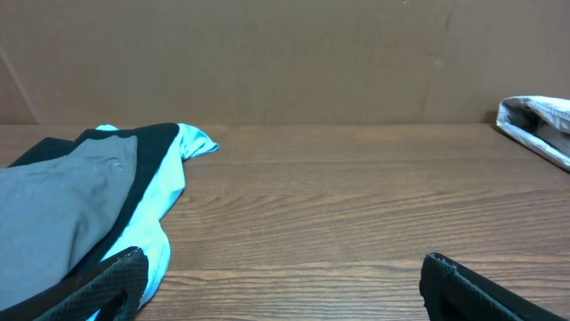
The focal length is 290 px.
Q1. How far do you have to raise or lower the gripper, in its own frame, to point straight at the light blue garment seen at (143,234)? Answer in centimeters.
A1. 14.0 down

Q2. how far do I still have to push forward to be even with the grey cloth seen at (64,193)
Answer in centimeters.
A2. 19.1

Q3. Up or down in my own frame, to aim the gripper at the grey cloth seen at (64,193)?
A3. down

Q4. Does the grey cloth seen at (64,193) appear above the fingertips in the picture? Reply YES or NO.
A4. YES

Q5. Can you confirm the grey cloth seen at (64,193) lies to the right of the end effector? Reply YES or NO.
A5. NO

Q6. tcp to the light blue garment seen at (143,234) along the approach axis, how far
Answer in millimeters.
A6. 178

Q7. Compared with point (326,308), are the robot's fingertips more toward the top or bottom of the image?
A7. top

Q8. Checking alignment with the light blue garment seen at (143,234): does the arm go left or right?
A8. left

